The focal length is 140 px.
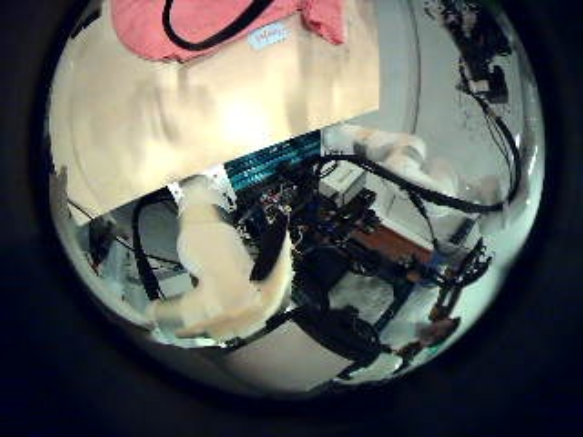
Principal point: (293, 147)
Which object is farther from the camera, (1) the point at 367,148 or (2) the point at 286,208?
(2) the point at 286,208

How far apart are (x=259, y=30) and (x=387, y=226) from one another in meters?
1.752

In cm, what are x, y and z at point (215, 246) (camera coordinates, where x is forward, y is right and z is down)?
(11.9, -8.7, 11.1)

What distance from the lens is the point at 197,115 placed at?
20.9 cm

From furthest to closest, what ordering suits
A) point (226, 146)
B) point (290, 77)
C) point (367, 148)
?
point (367, 148) → point (290, 77) → point (226, 146)

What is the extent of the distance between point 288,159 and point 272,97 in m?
0.206

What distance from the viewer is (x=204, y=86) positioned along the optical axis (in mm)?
202

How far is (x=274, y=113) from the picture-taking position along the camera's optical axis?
0.303 meters

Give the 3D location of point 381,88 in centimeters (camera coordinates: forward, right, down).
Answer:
(94.0, 71.1, -47.9)

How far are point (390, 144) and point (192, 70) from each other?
467mm

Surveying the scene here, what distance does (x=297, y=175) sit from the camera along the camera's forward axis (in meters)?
0.487

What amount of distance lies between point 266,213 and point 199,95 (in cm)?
48.0

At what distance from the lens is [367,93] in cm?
52.6

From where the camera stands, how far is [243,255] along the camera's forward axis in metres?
0.127

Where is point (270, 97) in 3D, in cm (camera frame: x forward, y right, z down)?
(28.5, -5.0, -10.8)

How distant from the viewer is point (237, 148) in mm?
273

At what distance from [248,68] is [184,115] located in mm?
147

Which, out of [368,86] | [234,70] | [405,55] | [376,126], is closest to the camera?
[234,70]

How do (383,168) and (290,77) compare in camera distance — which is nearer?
(383,168)

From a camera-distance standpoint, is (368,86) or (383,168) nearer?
(383,168)

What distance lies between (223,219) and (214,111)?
18.3cm

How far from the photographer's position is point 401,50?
0.685 meters

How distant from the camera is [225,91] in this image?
0.227 m
